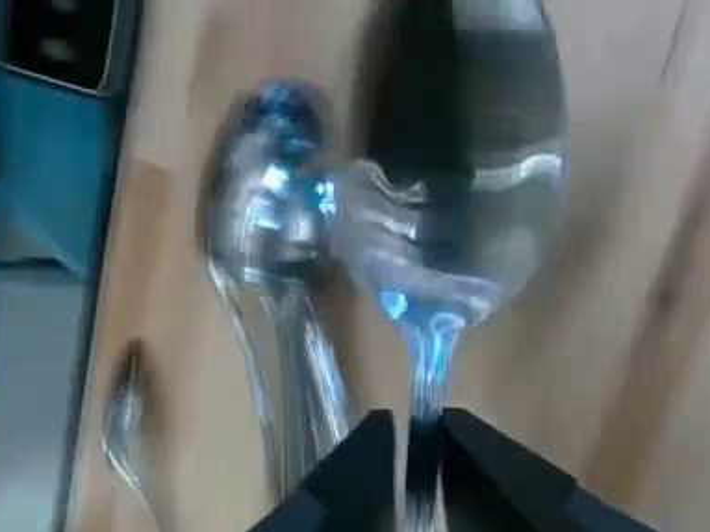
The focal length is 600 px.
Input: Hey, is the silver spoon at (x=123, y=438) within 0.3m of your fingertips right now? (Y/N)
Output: Y
